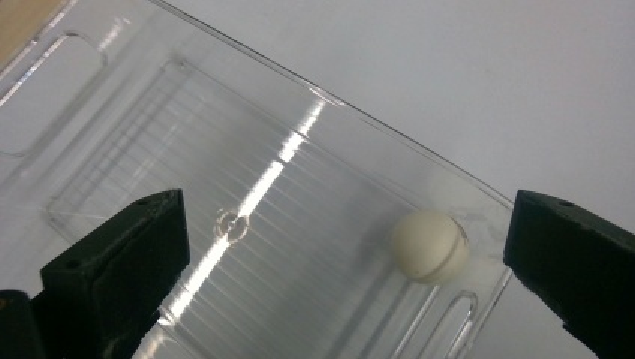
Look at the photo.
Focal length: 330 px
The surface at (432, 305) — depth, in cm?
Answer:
19.5 centimeters
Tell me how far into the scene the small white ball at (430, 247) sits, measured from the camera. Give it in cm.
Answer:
16.0 centimeters
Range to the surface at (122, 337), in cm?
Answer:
6.2 centimeters
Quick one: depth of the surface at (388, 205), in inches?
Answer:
8.3 inches
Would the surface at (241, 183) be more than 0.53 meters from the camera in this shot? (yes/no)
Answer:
no
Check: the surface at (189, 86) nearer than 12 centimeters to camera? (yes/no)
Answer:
no
